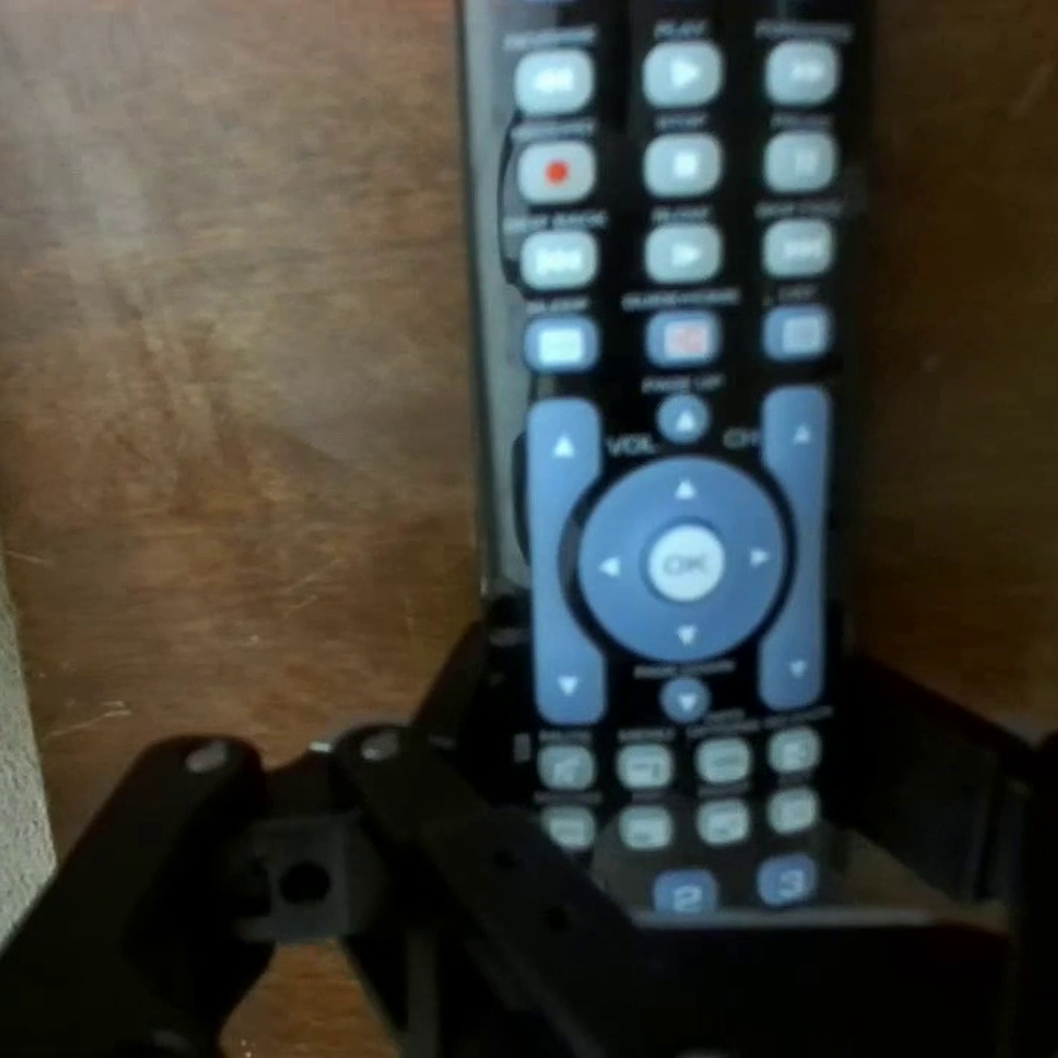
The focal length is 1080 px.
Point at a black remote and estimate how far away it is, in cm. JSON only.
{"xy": [661, 112], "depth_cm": 13.4}
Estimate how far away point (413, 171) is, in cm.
16.8
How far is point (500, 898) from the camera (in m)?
0.09
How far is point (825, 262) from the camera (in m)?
0.14
